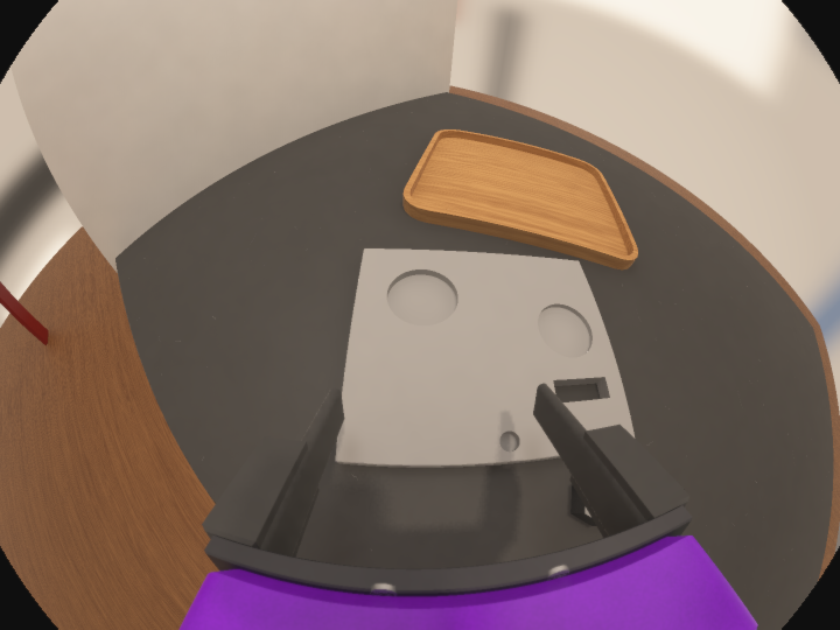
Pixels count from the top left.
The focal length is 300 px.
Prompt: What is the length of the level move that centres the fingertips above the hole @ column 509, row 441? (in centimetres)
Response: approximately 4.4 cm

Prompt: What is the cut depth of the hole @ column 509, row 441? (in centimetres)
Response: approximately 0.6 cm

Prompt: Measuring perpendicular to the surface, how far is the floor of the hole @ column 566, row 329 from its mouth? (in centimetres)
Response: approximately 0.4 cm

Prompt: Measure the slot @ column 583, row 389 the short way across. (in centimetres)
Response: approximately 1.6 cm

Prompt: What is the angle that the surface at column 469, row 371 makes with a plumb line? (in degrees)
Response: approximately 90°

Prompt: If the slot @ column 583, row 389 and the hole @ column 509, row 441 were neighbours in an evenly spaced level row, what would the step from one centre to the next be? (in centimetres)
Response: approximately 6.2 cm

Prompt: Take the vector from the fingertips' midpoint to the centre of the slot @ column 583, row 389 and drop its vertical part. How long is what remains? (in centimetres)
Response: approximately 9.9 cm

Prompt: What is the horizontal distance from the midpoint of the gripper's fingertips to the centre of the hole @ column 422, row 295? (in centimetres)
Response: approximately 8.9 cm

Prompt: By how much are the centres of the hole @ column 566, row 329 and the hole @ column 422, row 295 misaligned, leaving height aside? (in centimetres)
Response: approximately 10.6 cm

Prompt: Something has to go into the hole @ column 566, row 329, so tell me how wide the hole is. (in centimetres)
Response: approximately 4.5 cm

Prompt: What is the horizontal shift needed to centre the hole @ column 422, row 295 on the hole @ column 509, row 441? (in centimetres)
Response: approximately 11.1 cm

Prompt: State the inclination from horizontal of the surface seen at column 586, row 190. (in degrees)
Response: approximately 0°

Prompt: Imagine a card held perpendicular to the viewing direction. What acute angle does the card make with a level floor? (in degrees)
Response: approximately 35°

